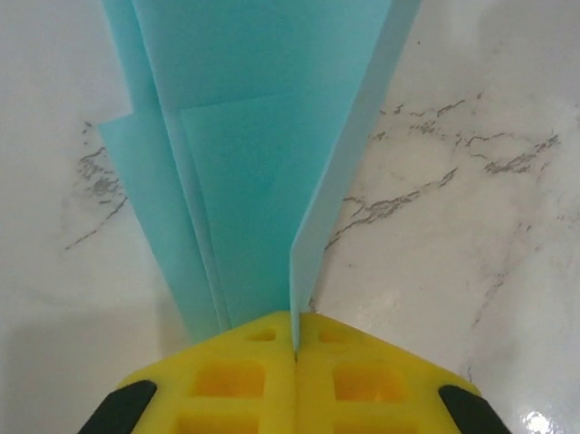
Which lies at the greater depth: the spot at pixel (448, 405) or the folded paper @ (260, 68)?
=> the folded paper @ (260, 68)
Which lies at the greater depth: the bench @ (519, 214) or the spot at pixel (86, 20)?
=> the bench @ (519, 214)
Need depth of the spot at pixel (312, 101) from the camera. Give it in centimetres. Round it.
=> approx. 10 cm
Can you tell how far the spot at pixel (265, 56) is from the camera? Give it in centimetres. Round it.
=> approx. 9 cm
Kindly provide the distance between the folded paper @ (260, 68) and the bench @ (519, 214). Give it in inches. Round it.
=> approx. 3 in
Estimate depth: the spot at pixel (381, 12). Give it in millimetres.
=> approx. 104 mm
